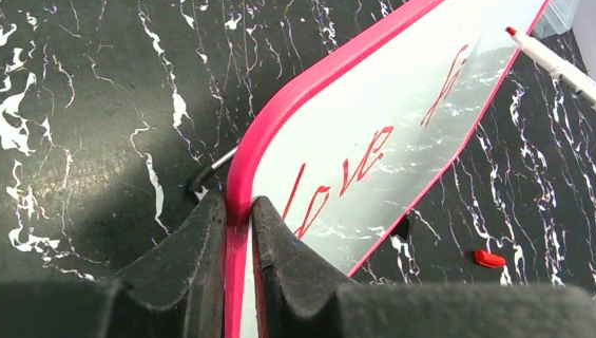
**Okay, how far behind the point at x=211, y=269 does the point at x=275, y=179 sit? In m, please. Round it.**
0.06 m.

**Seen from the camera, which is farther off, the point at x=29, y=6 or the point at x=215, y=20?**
The point at x=215, y=20.

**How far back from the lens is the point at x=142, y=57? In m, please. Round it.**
0.35 m.

